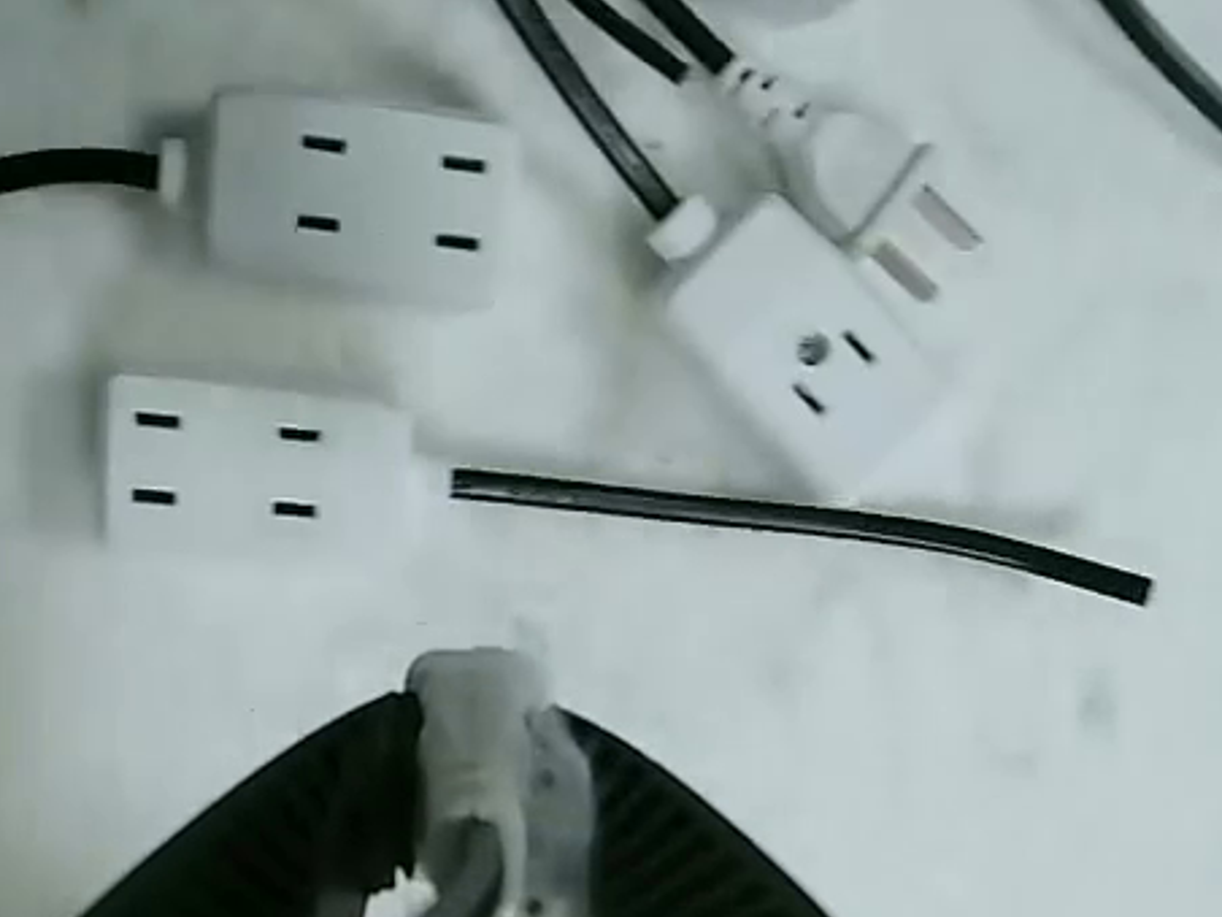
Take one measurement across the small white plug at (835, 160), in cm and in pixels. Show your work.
Actual size ≈ 5.4 cm
Edge pixels: (717, 79), (964, 250)
Apparent size = √((964 - 717)² + (250 - 79)²) = 300 px
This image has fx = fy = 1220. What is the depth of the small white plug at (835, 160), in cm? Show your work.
Depth = focal length · actual size / apparent size = 1220 · 5.4 / 300 = 22.0 cm
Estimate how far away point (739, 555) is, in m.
0.225
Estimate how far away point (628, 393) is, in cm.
21.8
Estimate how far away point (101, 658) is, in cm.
21.3
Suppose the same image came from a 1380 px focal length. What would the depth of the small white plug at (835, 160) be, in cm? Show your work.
Depth = focal length · actual size / apparent size = 1380 · 5.4 / 300 = 24.8 cm
